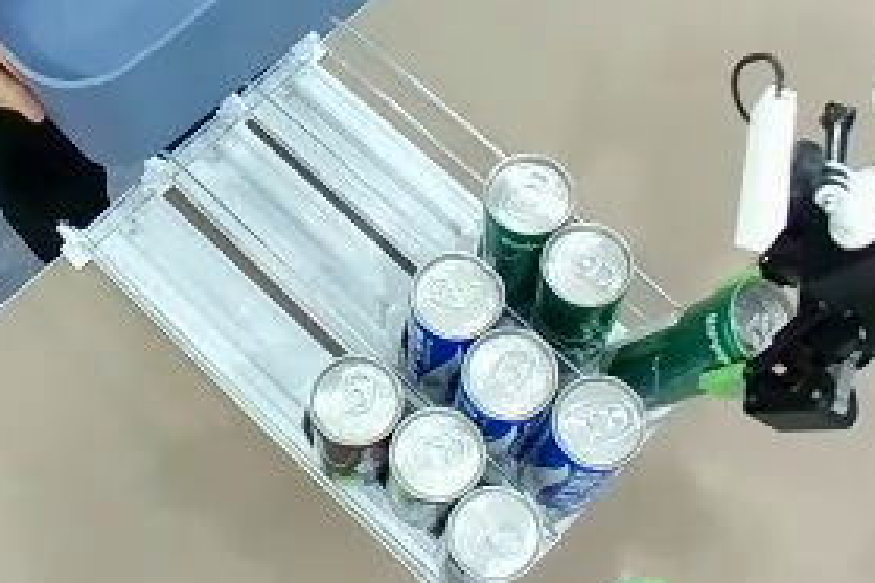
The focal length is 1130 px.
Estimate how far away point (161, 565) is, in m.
0.704
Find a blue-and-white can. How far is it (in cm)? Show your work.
Location: (597, 424)
Edges: (552, 414), (614, 476)
Apparent span = sqrt((614 - 552)**2 + (476 - 414)**2) = 88 px
Physical span ~ 4.7 cm
Distance from the camera = focal length * physical span / apparent span = 1130 * 4.7 / 88 = 60.4 cm
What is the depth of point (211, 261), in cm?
77.5
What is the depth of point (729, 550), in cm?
68.4
